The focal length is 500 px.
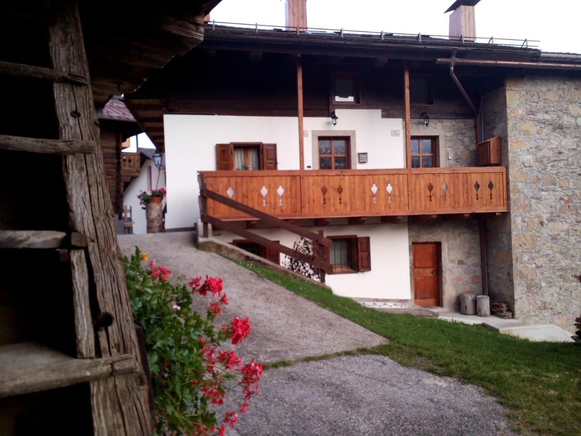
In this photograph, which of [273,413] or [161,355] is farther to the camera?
[273,413]

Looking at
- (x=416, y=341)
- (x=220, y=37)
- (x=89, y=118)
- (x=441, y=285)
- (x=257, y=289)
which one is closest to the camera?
(x=89, y=118)

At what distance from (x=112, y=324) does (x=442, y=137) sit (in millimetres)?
13861

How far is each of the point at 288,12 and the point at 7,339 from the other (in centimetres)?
1364

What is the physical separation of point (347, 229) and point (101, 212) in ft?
38.8

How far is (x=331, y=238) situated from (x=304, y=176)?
7.55 feet

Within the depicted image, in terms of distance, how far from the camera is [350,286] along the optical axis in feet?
44.4

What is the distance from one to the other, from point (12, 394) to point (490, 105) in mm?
14748

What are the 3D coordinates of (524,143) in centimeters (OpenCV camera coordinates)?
(631, -200, 1348)

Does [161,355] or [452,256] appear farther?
[452,256]

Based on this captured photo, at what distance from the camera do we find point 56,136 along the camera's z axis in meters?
2.11

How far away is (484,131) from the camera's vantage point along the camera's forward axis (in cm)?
1450

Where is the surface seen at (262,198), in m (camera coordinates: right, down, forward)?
(-0.67, -0.47, 11.91)

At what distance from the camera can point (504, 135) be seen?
13.5m

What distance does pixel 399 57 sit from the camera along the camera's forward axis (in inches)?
511

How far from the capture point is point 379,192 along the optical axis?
41.0 feet

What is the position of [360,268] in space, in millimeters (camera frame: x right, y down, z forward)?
(1889, 1360, 13570)

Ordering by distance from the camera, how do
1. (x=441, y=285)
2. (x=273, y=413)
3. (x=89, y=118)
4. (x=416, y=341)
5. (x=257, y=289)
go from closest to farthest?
(x=89, y=118)
(x=273, y=413)
(x=416, y=341)
(x=257, y=289)
(x=441, y=285)

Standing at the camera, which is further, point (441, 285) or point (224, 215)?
point (441, 285)

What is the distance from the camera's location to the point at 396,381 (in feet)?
20.0

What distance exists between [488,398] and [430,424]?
1.06 metres

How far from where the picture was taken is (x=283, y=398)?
5352mm

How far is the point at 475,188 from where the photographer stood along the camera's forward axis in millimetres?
13117
